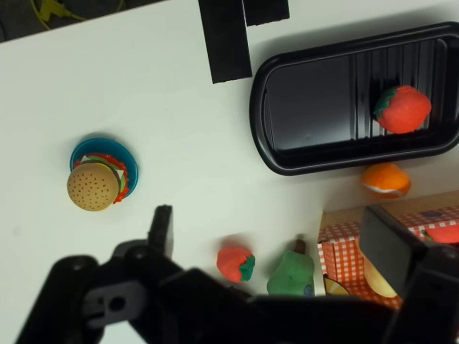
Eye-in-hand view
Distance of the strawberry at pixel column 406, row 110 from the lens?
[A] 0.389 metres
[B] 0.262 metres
A
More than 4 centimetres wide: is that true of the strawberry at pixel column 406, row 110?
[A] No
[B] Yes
B
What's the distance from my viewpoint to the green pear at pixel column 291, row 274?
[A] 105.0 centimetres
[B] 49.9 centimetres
B
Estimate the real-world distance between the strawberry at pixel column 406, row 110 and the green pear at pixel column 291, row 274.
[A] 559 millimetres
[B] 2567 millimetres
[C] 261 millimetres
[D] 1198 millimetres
C
